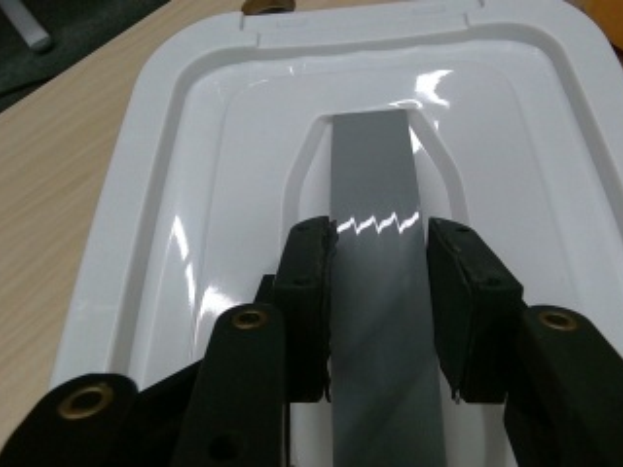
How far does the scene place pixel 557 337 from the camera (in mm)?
61

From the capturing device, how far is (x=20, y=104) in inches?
14.66

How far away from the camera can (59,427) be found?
53 mm

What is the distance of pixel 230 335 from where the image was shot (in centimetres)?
6.7

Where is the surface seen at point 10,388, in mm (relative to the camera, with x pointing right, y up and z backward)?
(-175, -90, -260)

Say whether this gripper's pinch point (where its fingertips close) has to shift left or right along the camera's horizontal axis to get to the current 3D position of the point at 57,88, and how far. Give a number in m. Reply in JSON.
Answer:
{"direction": "left", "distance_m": 0.234}

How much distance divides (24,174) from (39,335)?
0.135m

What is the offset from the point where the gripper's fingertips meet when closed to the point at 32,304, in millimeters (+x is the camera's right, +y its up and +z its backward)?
(-196, -38, -171)

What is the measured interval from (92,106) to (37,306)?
0.556ft

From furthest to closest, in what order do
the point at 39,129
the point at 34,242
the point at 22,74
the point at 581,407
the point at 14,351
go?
the point at 22,74, the point at 39,129, the point at 34,242, the point at 14,351, the point at 581,407

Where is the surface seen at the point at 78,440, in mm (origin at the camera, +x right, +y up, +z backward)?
(-27, -24, -50)

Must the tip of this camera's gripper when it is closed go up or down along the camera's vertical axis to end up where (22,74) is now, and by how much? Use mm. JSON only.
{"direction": "up", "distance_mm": 513}

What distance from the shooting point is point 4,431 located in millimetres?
249

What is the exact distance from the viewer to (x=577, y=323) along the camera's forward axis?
0.064 meters

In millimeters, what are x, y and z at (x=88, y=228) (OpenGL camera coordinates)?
(-153, 3, -303)

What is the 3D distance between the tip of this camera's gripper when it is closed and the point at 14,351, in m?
0.262

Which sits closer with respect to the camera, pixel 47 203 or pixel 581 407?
pixel 581 407

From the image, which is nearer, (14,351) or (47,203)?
(14,351)

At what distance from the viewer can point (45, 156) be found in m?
0.340

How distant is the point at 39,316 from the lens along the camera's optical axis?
0.913ft

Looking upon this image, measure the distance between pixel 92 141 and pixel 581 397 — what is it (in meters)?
0.366

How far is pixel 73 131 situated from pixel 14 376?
187mm

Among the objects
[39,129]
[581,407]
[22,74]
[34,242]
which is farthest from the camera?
[22,74]

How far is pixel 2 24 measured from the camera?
5.079ft
